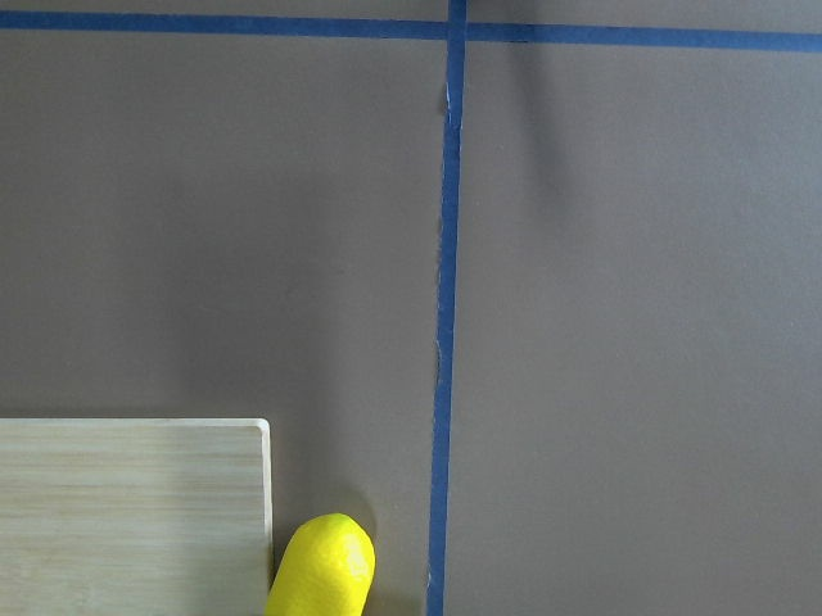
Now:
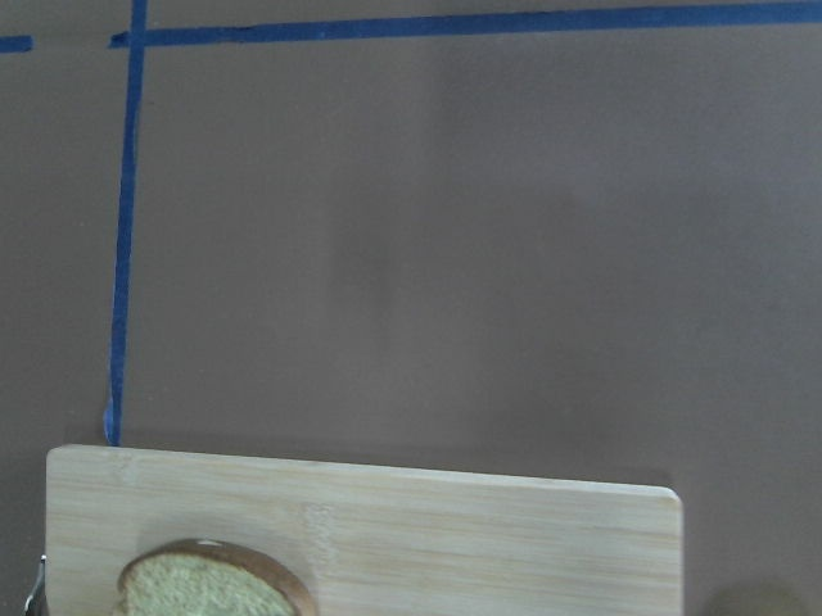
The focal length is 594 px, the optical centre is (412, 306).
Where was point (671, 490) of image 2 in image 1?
[263, 420]
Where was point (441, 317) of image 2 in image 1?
[74, 288]
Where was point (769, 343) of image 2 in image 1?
[332, 303]
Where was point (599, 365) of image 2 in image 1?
[205, 324]
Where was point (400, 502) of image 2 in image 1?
[38, 446]
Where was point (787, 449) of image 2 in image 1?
[347, 384]
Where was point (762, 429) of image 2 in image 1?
[328, 370]
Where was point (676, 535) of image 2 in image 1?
[259, 455]
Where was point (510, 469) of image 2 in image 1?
[138, 413]
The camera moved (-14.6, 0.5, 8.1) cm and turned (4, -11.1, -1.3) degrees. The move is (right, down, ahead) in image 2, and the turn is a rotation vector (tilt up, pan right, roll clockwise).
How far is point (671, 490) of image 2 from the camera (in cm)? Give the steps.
Match in image 1: (263, 420)
Lens distortion: small
With the camera's turn undone = (263, 420) rotated by (-4, 11.1, 1.3) degrees = (377, 458)
Parallax in x = 377 - 671 = -294 px
Pixels from centre = 377 - 412 = -35 px
Depth = (focal length * move right - pixels from centre * move ahead) / parallax = (594 * (-14.6) - (-35) * 8.1) / (-294) = (-8672.4 - (-283.5)) / (-294) = -8388.9 / (-294) = 28.5 cm
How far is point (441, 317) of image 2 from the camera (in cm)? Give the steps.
Match in image 1: (74, 288)
Lens distortion: small
With the camera's turn undone = (74, 288) rotated by (-4, 11.1, 1.3) degrees = (213, 324)
Parallax in x = 213 - 441 = -228 px
Pixels from centre = 213 - 412 = -199 px
Depth = (focal length * move right - pixels from centre * move ahead) / parallax = (594 * (-14.6) - (-199) * 8.1) / (-228) = (-8672.4 - (-1611.9)) / (-228) = -7060.5 / (-228) = 31.0 cm
